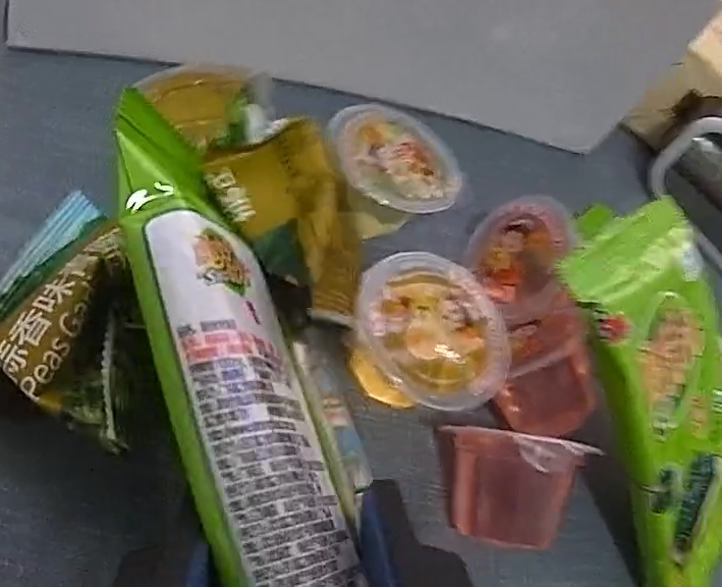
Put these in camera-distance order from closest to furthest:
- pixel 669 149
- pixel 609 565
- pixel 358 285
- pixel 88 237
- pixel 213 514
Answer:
1. pixel 213 514
2. pixel 88 237
3. pixel 358 285
4. pixel 609 565
5. pixel 669 149

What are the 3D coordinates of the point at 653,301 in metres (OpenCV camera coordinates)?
(0.089, 0.001, 0.177)

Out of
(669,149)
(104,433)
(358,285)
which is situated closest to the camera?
(104,433)

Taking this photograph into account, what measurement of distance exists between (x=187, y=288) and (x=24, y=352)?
0.04 m

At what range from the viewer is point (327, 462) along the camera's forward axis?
118mm

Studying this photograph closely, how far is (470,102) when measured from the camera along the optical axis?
0.893ft

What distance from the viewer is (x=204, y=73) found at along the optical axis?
178mm

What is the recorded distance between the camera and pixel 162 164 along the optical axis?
0.13 meters

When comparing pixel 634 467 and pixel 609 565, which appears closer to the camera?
pixel 634 467

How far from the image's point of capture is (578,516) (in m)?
0.20

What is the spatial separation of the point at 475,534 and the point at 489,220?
117 millimetres

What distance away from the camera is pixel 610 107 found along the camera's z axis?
0.29 metres

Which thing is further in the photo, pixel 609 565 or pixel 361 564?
pixel 609 565

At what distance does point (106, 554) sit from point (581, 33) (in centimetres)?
25.9

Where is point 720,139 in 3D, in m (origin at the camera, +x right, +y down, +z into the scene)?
(0.196, -0.085, 0.292)

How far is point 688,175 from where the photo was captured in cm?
31.5

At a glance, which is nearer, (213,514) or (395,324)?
(213,514)

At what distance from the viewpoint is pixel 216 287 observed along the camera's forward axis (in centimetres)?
11.8

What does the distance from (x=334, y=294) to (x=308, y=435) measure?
46 millimetres

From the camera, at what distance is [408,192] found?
7.74 inches

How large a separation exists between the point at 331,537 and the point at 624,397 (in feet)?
0.34

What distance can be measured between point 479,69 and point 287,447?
0.20 metres

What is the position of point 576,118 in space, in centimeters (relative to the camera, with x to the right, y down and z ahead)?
(10.8, -8.7, 29.2)
